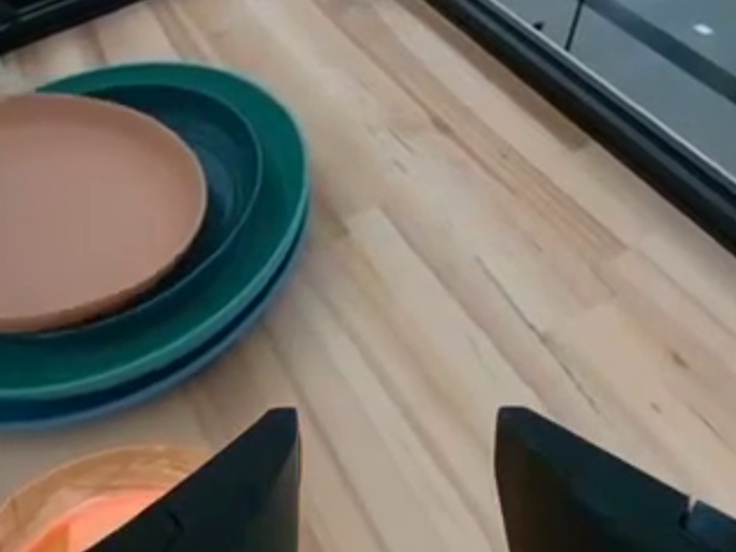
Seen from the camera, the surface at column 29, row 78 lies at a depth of 56.1cm.
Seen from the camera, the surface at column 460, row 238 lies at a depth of 41.0cm.
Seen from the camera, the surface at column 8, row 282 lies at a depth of 37.3cm.
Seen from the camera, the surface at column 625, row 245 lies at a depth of 39.6cm.
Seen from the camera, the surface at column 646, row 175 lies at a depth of 42.2cm.
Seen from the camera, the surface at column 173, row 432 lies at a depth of 35.0cm.
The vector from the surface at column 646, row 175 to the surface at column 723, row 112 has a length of 137.6cm.
